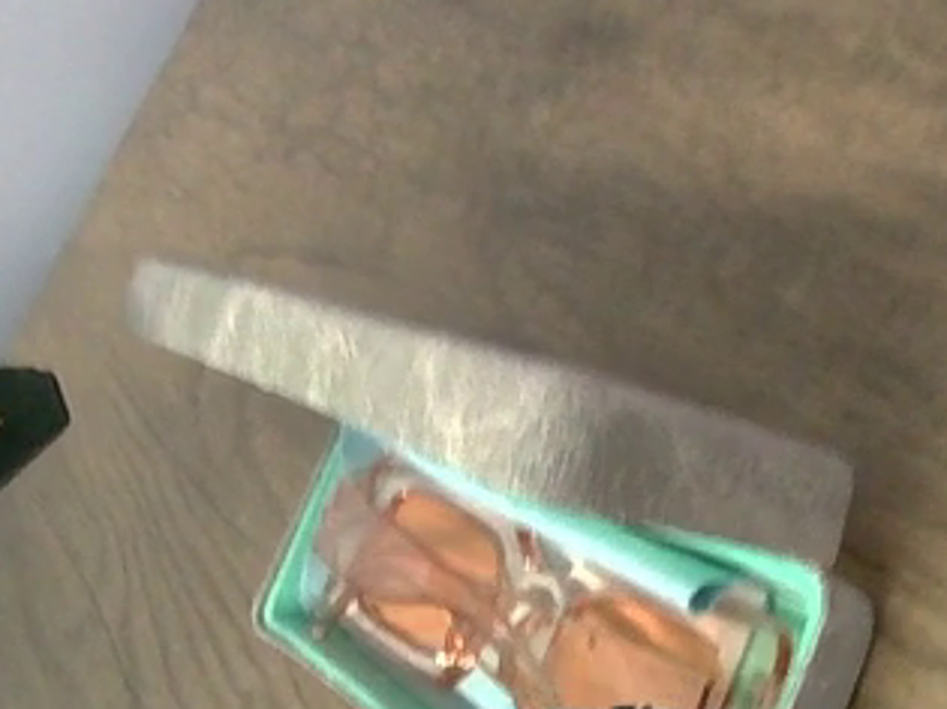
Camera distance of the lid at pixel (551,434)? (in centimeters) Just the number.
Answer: 14.5
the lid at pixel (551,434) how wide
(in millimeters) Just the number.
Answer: 17
